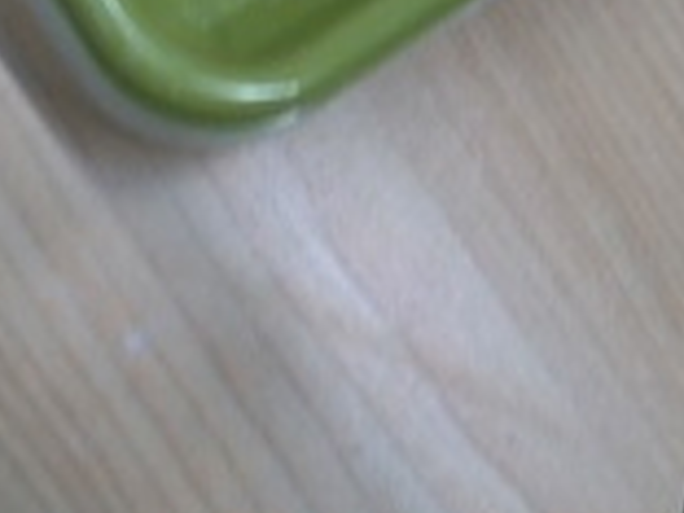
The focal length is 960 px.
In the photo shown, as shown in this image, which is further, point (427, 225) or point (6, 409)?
point (427, 225)

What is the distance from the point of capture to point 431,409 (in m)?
0.172

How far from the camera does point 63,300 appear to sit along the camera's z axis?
6.01 inches

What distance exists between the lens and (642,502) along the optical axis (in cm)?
18.3

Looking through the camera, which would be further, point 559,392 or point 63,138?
point 559,392

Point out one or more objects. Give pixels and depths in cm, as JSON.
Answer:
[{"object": "dish", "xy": [287, 6], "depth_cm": 15.1}]

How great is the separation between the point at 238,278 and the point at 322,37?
0.046 m

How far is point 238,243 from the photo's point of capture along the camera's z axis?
162mm

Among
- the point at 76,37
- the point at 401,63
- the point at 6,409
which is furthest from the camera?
the point at 401,63

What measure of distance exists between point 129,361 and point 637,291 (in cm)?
9.3

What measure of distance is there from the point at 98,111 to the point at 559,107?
3.20 inches

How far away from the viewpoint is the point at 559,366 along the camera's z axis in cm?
17.9

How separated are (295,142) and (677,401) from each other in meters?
0.085

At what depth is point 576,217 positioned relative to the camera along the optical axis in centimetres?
18.0

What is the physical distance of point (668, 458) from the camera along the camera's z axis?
18.4 cm

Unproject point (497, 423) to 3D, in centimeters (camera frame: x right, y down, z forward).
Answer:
(2.7, 3.0, 17.5)

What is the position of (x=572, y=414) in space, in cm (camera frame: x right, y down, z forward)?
(4.1, 2.9, 17.9)

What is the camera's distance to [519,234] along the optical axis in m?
0.177
